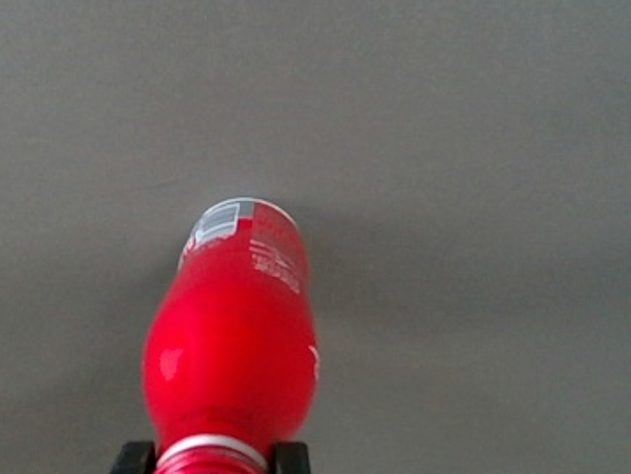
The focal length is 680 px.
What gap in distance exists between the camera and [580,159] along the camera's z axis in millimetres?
294

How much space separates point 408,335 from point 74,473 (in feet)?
0.561

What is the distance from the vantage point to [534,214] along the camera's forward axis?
299 mm

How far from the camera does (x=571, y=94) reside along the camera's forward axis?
0.940 ft

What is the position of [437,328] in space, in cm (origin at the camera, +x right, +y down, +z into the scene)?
(5.4, 4.1, 31.0)

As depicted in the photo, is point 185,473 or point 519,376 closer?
point 185,473

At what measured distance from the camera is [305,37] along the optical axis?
0.270 meters

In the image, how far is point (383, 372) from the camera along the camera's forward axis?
314 mm

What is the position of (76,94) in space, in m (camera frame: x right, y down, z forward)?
(-0.097, -0.058, 0.268)

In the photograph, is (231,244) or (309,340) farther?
(231,244)

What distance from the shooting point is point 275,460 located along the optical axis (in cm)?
14.2

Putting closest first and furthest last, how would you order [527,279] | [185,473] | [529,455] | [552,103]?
[185,473] → [552,103] → [527,279] → [529,455]

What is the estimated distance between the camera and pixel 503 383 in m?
0.321

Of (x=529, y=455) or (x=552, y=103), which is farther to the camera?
(x=529, y=455)

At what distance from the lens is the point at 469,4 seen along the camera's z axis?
273 millimetres

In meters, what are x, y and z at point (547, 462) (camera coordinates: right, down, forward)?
(0.110, 0.108, 0.334)

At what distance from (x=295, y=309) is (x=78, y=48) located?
0.150 metres

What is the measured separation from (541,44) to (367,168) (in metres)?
0.084

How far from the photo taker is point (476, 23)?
0.904 ft

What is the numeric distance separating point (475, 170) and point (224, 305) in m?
0.156

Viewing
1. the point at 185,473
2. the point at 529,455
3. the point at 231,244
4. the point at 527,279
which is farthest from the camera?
the point at 529,455

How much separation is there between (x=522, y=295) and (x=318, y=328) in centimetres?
9.1

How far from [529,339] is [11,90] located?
248mm
